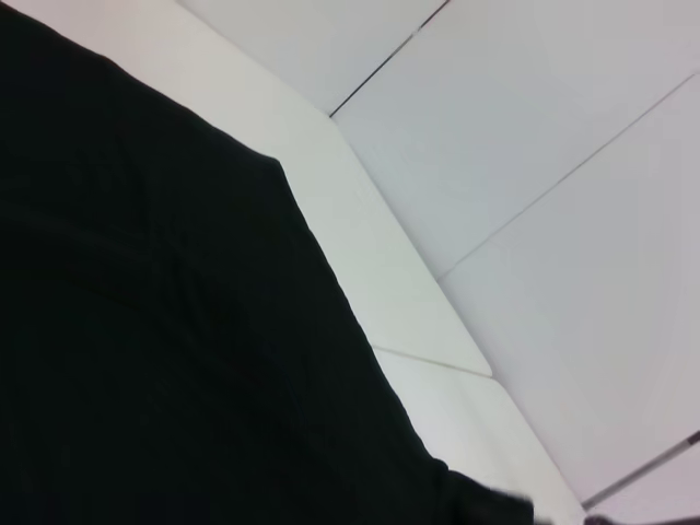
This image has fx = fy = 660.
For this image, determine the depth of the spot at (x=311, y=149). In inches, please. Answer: 39.5 inches
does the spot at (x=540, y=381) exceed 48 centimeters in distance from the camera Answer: yes
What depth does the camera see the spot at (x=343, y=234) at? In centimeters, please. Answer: 85.8 centimeters
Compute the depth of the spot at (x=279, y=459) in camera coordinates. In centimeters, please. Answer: 43.3 centimeters
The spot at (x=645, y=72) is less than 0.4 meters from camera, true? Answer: no
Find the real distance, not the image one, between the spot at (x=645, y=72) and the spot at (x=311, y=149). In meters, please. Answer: 0.485 meters
